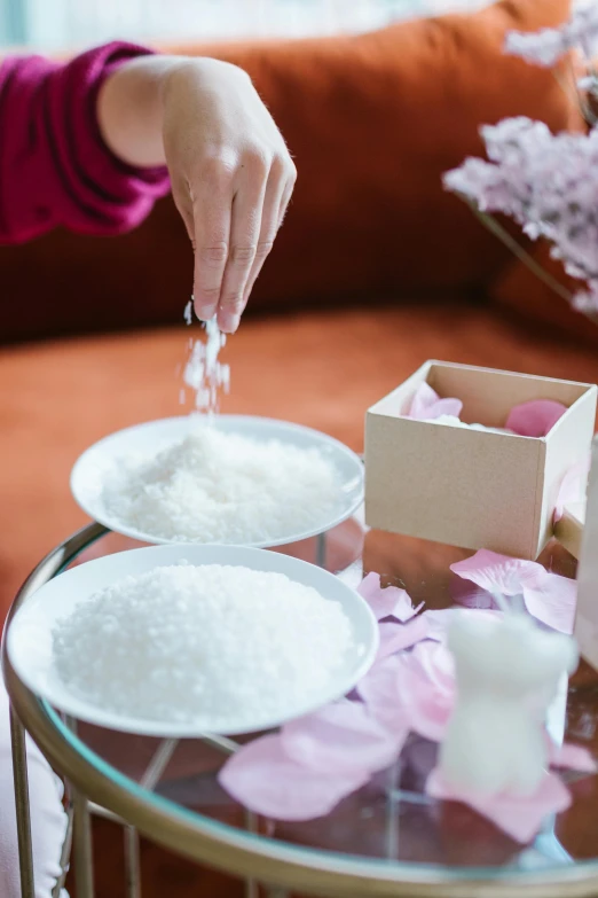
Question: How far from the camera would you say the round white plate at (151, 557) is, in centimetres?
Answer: I'd say 89.2 centimetres.

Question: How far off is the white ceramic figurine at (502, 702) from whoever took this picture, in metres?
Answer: Close to 0.712 metres.

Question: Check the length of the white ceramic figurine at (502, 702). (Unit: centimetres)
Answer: Approximately 8.9 centimetres.

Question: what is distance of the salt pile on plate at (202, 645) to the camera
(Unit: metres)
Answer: Estimated at 0.768 metres.

